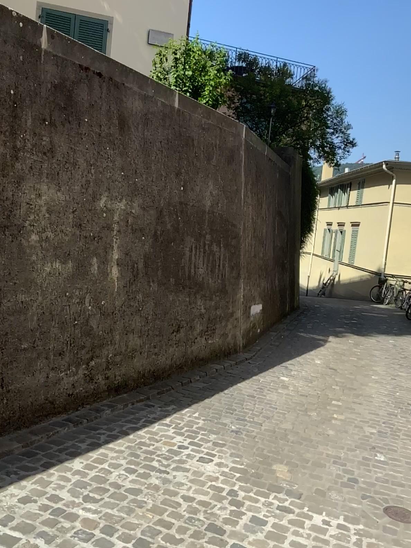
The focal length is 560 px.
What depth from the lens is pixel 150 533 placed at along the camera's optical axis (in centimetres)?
255

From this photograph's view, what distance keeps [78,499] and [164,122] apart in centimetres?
330

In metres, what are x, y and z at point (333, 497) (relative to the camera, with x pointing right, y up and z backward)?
(0.73, -1.27, -3.19)

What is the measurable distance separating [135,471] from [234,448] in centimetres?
80

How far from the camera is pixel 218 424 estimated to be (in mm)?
4125

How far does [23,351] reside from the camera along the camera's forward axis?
138 inches

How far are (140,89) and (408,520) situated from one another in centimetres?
371

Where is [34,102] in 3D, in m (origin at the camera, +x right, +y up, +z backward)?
(-1.08, 1.08, -3.49)

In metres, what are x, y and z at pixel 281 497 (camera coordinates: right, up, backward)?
(0.42, -1.24, -3.10)

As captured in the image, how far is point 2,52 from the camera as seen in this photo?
3224mm

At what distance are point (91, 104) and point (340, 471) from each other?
3031 millimetres

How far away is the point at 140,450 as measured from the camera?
3466 mm

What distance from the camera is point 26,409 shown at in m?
3.56

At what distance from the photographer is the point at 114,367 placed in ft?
14.5

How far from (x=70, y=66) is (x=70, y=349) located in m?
1.95

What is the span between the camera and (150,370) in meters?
4.87

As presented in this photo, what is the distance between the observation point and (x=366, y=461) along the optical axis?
375 cm
